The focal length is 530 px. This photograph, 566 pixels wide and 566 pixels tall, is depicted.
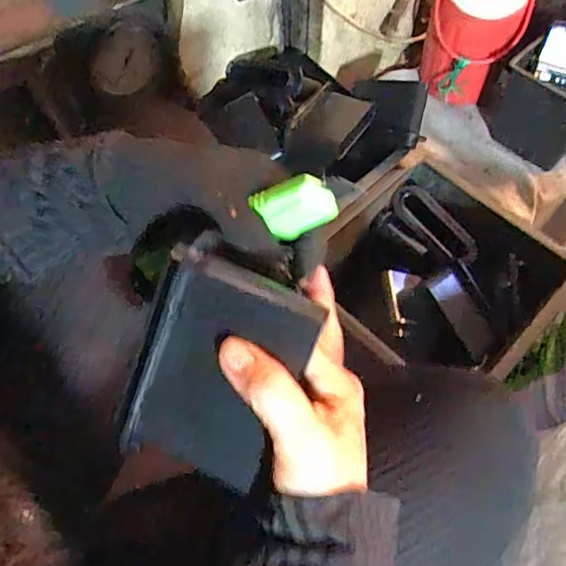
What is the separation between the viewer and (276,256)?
28.5cm

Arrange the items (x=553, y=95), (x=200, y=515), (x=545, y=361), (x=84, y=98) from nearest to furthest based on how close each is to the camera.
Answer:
(x=200, y=515) < (x=84, y=98) < (x=553, y=95) < (x=545, y=361)

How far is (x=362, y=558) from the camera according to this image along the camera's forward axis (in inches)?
8.95

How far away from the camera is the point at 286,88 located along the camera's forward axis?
2.238ft

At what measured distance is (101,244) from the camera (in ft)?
1.092

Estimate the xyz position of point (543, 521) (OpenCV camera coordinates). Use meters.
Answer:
(0.211, 0.193, 0.421)

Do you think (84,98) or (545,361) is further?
(545,361)

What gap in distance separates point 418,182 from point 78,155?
1.576ft

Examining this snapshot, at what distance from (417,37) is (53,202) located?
70.1 cm

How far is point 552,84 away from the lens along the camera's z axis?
27.77 inches

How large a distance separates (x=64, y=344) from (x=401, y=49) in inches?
27.19

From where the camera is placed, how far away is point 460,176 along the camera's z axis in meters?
0.720

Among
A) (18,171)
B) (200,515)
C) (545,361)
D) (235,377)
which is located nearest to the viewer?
(235,377)

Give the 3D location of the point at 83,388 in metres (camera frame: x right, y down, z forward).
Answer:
(-0.154, 0.081, 0.419)

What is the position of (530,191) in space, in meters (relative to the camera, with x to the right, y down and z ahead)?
(0.344, -0.127, 0.723)

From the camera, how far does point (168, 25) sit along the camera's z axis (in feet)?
1.999

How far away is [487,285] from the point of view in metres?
0.595

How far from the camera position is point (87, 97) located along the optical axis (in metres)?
0.635

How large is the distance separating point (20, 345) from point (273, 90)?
1.472 ft

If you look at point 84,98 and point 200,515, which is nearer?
point 200,515

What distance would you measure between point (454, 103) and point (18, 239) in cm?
66.3

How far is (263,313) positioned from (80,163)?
13.6 centimetres

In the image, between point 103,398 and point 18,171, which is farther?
point 103,398
